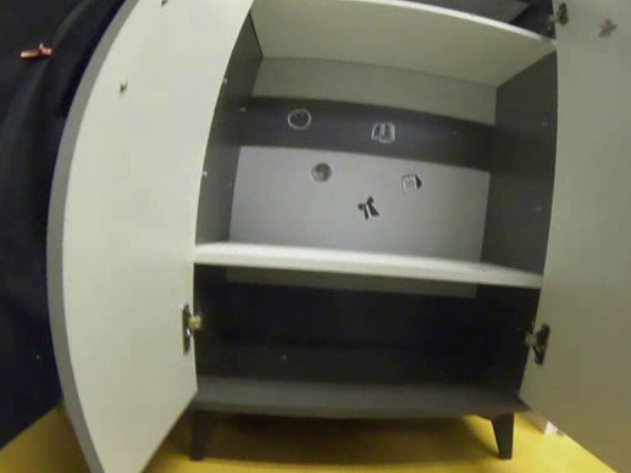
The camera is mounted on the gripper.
| the spot at (332, 61) depth value | 30 in |
| more remote of the spot at (457, 284) and the spot at (103, 154) | The spot at (457, 284) |
| the spot at (360, 38) vs the spot at (519, 290) farther | The spot at (360, 38) |
| the spot at (93, 201) vs the spot at (516, 410) farther | The spot at (516, 410) |
| range the spot at (332, 61) to the spot at (360, 38) | 5 in |
